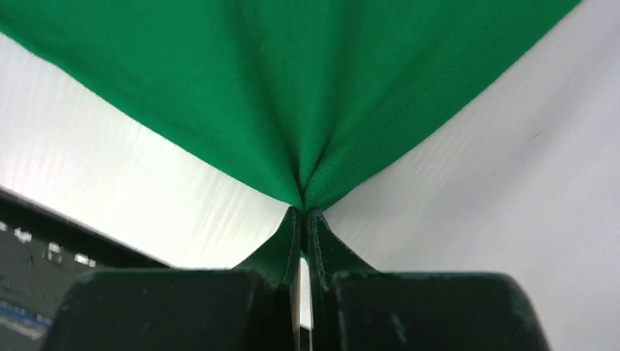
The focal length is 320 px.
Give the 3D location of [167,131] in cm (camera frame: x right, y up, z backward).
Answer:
(-6.5, 2.1, -14.4)

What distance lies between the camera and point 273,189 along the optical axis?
149 millimetres

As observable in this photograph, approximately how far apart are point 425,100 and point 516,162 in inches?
2.08

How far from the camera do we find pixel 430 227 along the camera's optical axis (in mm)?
157

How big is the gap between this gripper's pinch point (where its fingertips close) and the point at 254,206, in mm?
29

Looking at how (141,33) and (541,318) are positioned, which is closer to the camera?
(141,33)

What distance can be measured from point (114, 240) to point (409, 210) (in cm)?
15.9

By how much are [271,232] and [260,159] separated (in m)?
0.043

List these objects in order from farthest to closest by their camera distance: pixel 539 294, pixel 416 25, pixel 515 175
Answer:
1. pixel 539 294
2. pixel 515 175
3. pixel 416 25

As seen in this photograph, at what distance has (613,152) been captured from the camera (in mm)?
136

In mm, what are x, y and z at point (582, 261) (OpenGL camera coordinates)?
(139, -43, -159)

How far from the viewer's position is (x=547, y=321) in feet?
0.573

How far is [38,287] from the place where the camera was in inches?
7.25

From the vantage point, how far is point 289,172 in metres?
0.143

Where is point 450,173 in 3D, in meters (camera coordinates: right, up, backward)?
(0.065, 0.001, -0.145)

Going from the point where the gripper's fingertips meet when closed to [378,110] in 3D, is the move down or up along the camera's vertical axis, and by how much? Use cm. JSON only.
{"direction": "up", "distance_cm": 4.5}

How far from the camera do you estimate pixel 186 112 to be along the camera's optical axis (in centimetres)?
14.0

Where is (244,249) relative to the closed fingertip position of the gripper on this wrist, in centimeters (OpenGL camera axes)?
(-3.3, -2.2, -2.2)

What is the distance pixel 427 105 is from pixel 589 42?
63 millimetres

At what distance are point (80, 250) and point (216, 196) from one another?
0.088 m

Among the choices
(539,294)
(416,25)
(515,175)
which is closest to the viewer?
(416,25)

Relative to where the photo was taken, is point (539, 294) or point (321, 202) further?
point (539, 294)

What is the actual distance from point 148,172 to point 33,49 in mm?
68

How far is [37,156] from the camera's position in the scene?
156mm

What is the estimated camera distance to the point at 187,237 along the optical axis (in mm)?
170

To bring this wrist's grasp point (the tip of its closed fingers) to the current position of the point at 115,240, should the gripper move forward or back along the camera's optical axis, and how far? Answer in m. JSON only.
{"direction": "forward", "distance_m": 0.023}

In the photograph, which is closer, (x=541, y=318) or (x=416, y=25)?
(x=416, y=25)
